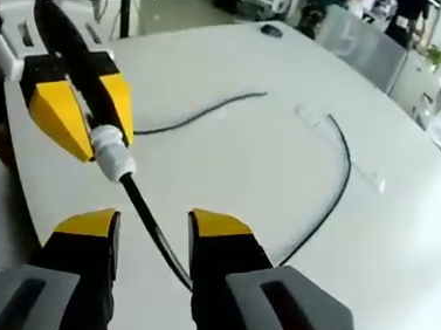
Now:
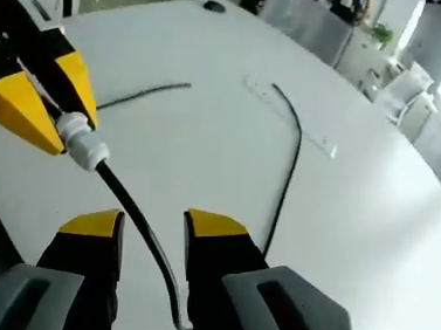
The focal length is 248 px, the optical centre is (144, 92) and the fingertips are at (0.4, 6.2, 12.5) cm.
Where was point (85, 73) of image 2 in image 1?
[127, 93]
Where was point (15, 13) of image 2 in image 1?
[68, 33]
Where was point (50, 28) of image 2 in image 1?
[99, 50]
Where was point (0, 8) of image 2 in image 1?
[55, 28]
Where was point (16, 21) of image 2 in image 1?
[69, 40]
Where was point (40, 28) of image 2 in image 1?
[90, 49]
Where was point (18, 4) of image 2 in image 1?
[71, 25]
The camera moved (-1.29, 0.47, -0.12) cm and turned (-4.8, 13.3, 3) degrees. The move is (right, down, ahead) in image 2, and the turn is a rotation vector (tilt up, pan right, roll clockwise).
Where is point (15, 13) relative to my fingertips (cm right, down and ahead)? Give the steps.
Same point in image 1: (68, 33)
Lens distortion: too large to triangulate
Depth ≈ 14.9 cm
Right of the camera ≈ -8.9 cm
Down from the camera ≈ -5.4 cm
From the fingertips = (right, down, depth) − fingertips = (-8.9, -5.4, 14.9) − (0.4, 6.2, 12.5) = (-9.3, -11.6, 2.4) cm
Between the fingers? no
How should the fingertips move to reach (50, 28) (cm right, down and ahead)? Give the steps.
Same point in image 1: (99, 50)
Lens distortion: too large to triangulate
Depth ≈ 15.4 cm
Right of the camera ≈ -6.3 cm
Down from the camera ≈ -4.2 cm
From the fingertips = (right, down, depth) − fingertips = (-6.3, -4.2, 15.4) − (0.4, 6.2, 12.5) = (-6.7, -10.4, 2.9) cm
Between the fingers? no
